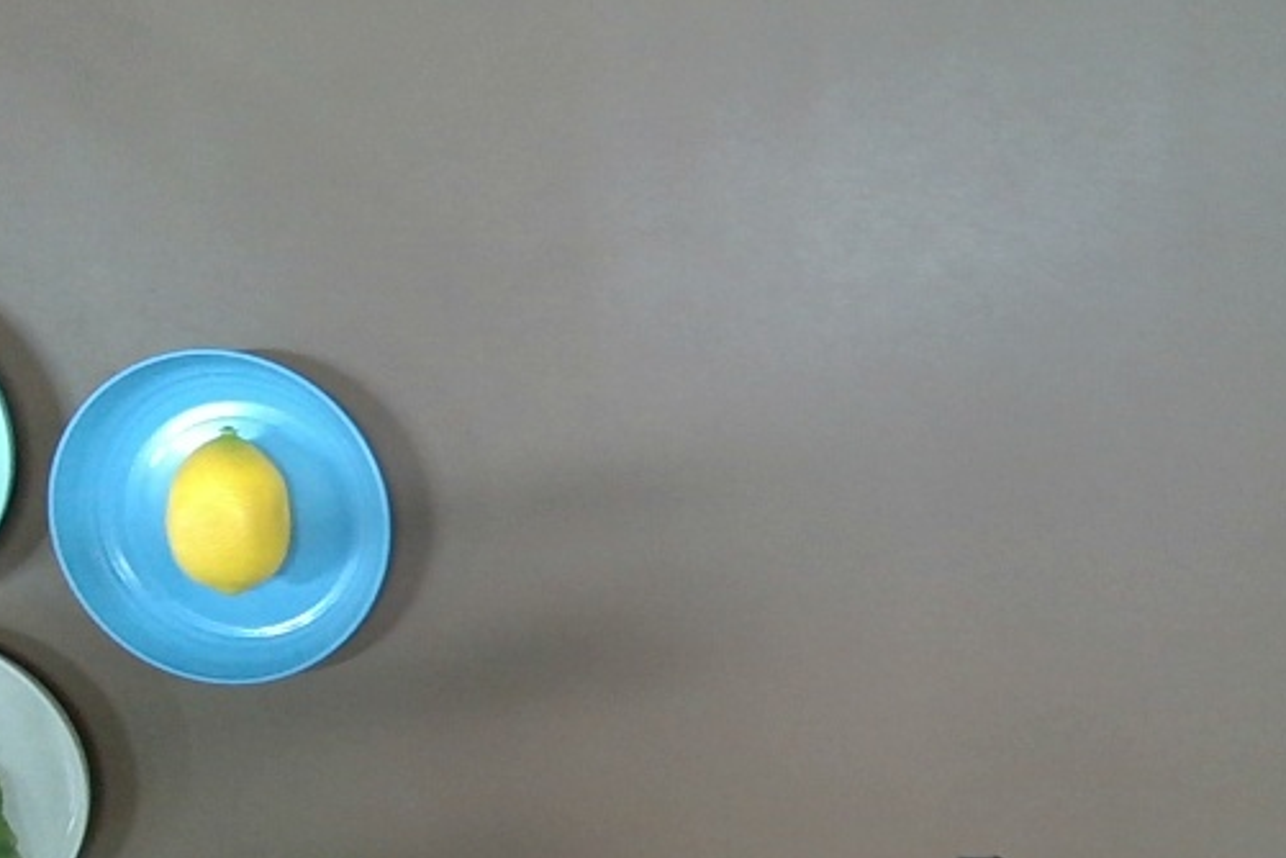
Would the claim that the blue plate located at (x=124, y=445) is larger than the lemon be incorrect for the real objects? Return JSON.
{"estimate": "no"}
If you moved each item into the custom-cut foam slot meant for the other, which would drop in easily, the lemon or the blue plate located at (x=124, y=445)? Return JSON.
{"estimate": "the lemon"}
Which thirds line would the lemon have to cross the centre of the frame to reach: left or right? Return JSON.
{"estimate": "right"}
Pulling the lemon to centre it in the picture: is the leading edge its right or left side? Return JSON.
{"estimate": "right"}
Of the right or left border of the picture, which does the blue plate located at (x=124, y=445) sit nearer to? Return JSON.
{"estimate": "left"}
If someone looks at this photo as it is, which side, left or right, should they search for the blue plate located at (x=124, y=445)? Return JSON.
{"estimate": "left"}
